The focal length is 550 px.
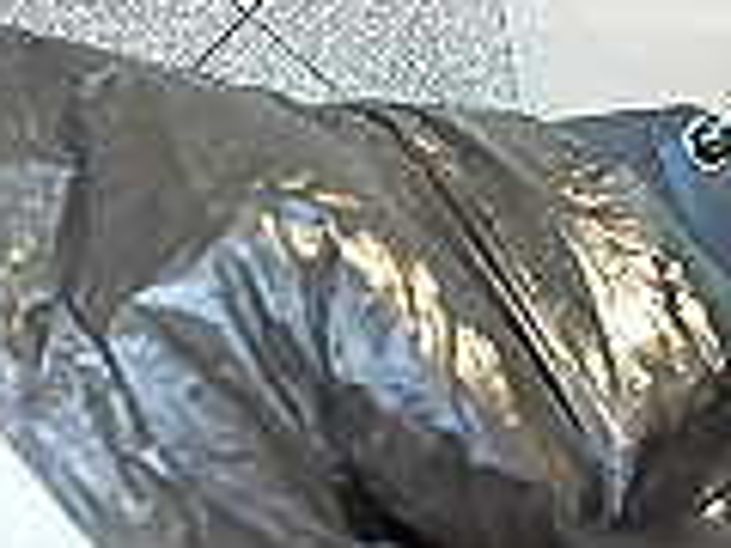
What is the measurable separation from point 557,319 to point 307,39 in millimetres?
806

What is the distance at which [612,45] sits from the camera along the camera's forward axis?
2.867 ft

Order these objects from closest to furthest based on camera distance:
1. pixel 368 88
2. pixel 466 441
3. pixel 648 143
pixel 466 441 → pixel 648 143 → pixel 368 88

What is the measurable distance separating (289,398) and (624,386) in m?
0.077

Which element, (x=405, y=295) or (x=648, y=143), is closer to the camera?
(x=405, y=295)

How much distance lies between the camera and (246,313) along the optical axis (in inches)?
4.87

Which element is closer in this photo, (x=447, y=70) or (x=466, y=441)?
(x=466, y=441)

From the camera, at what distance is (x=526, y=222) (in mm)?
154

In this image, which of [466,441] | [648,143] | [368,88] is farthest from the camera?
[368,88]

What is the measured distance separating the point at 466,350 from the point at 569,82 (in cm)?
84.6

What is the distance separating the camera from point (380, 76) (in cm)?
85.3

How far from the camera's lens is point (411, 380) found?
11.7 cm

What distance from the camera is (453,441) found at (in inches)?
4.52

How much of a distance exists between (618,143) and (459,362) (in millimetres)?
555

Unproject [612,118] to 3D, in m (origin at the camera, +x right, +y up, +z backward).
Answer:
(0.264, 0.167, -0.588)

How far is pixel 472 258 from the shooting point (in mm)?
140

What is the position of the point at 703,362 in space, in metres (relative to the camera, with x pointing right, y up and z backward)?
(0.087, -0.023, -0.139)

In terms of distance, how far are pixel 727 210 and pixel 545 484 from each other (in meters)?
0.595

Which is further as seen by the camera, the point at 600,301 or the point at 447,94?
the point at 447,94

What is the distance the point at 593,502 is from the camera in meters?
0.117

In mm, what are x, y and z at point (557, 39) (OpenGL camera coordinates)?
(296, 362, -849)

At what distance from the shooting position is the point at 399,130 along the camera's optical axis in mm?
179

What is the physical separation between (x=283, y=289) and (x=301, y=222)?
1.6cm
